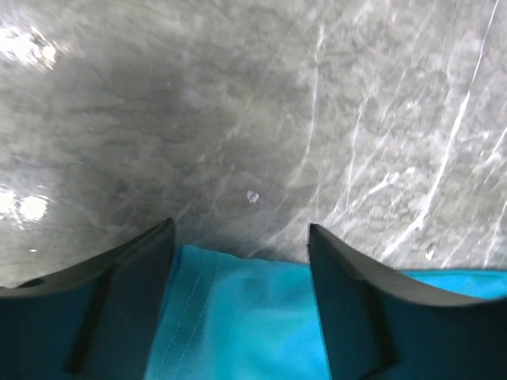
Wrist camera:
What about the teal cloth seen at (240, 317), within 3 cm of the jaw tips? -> No
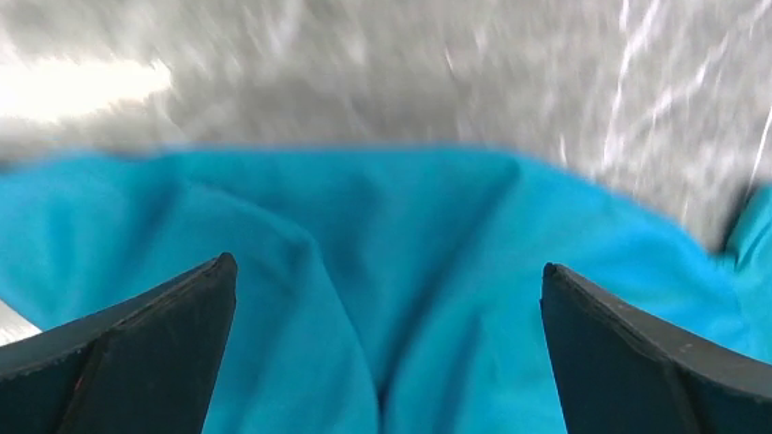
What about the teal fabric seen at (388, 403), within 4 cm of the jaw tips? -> No
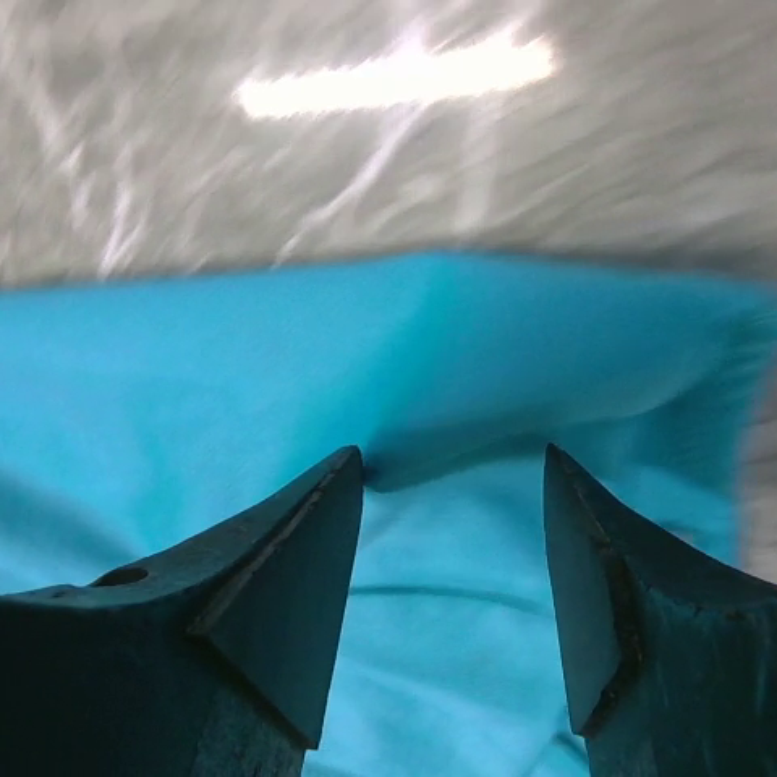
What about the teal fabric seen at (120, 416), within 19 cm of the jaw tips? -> Yes
